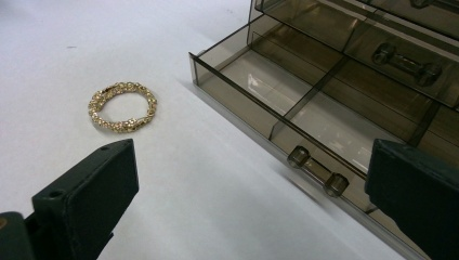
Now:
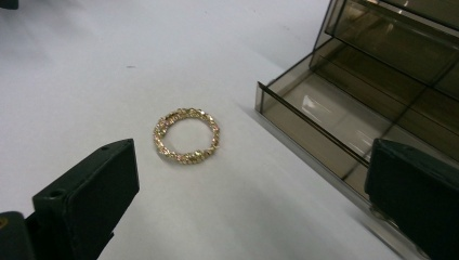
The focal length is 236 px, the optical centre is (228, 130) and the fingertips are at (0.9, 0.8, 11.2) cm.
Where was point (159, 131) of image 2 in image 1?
[95, 103]
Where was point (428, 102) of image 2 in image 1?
[348, 71]
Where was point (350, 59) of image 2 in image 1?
[284, 36]
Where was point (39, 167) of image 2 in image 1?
out of view
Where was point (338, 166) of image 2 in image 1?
[266, 128]
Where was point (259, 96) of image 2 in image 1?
[193, 68]
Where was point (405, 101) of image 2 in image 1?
[326, 69]
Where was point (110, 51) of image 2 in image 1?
[51, 33]
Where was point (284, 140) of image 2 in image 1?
[219, 109]
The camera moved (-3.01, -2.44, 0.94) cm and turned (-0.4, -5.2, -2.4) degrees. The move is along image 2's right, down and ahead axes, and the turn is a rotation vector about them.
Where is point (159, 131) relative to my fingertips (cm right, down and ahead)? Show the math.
Match in image 1: (95, 103)
Lens distortion: small
Without the rotation = (95, 103) rotated by (0.4, 5.2, 2.4) degrees = (123, 98)
Parallax in x = 123 - 159 = -36 px
Pixels from centre = 123 - 228 = -105 px
Depth = (focal length * move right - pixels from centre * move ahead) / parallax = (236 * (-3.01) - (-105) * 0.94) / (-36) = (-710.36 - (-98.7)) / (-36) = -611.66 / (-36) = 17.0 cm
Right of the camera = (x - centre x) * depth / focal length = (159 - 228) * 17.0 / 236 = -5.0 cm
Down from the camera = (y - centre y) * depth / focal length = (131 - 130) * 17.0 / 236 = 0.1 cm
From the fingertips = (right, down, depth) - fingertips = (-5.0, 0.1, 17.0) - (0.9, 0.8, 11.2) = (-5.9, -0.7, 5.8) cm
Would the fingertips close on that exact spot? no
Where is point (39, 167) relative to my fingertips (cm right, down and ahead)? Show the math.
Match in image 1: out of view, so can't triangulate
Depth ~ 15.7 cm
Right of the camera = (x - centre x) * depth / focal length = (39 - 228) * 15.7 / 236 = -12.6 cm
Down from the camera = (y - centre y) * depth / focal length = (167 - 130) * 15.7 / 236 = 2.5 cm
From the fingertips = (right, down, depth) - fingertips = (-12.6, 2.5, 15.7) - (0.9, 0.8, 11.2) = (-13.5, 1.7, 4.5) cm
Would the fingertips close on that exact spot? no
